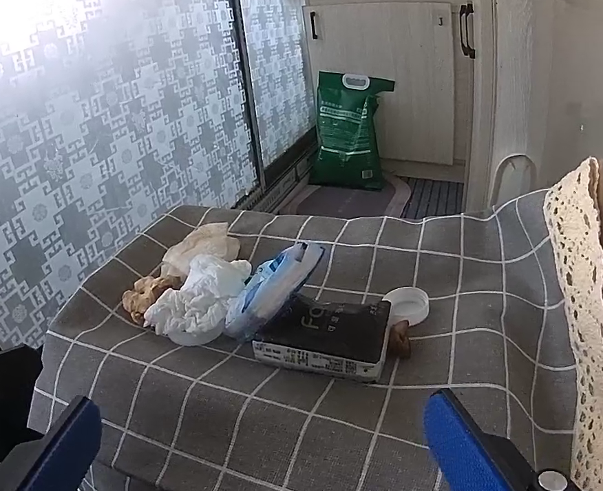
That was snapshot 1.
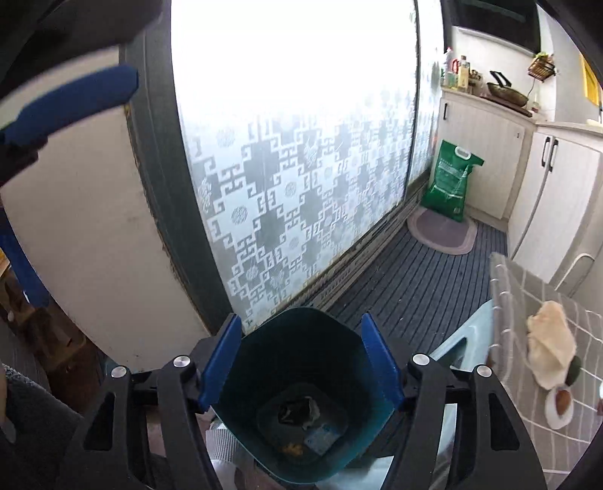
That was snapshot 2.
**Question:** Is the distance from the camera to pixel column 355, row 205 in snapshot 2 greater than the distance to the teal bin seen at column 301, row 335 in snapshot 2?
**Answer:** yes

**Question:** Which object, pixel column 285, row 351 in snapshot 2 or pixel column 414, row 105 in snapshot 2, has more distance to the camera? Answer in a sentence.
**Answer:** Pixel column 414, row 105 in snapshot 2 is farther.

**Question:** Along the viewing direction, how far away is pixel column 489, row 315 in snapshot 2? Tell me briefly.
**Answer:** Close to 189 mm.

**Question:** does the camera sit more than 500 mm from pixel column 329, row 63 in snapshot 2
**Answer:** no

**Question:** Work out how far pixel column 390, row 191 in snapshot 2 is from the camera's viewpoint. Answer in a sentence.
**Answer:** It's about 796 mm away.

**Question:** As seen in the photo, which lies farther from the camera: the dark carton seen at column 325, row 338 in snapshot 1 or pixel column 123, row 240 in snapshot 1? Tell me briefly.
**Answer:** Pixel column 123, row 240 in snapshot 1.

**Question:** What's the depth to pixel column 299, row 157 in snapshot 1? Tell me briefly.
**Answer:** Close to 1538 mm.

